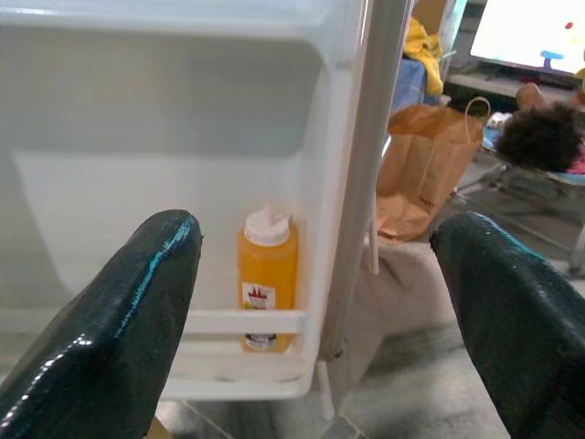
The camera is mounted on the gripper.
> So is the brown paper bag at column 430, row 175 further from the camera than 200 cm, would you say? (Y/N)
N
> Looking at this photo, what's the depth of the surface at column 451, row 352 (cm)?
77.9 cm
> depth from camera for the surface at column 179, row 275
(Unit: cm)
8.2 cm
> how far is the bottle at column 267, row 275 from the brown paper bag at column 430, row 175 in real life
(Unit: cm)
74.8 cm
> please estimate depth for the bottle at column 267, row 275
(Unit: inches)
13.1 in
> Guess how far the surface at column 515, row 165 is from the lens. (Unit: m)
1.020 m
